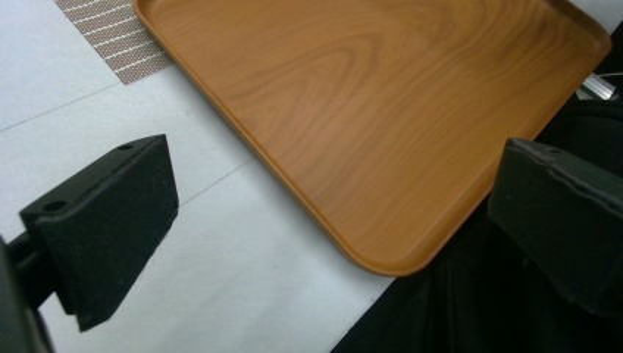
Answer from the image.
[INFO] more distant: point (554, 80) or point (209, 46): Point (554, 80).
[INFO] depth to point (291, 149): 20 centimeters.
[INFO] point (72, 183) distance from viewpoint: 6 centimeters.
